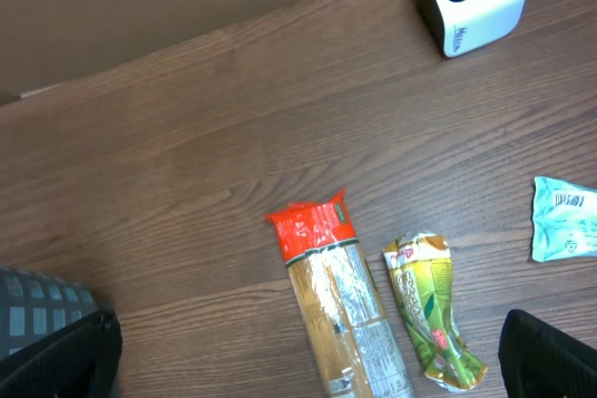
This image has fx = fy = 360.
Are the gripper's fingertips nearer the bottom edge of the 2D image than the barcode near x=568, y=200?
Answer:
Yes
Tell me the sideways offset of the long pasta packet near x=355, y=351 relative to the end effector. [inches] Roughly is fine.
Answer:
Right 2 in
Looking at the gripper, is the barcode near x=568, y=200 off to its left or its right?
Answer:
Right
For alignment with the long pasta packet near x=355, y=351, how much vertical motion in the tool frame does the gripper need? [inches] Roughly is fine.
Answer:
Down 8 in
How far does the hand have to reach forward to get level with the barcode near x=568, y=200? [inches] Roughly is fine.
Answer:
10 in
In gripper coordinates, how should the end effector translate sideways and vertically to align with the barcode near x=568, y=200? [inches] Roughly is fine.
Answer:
Right 11 in, then down 3 in
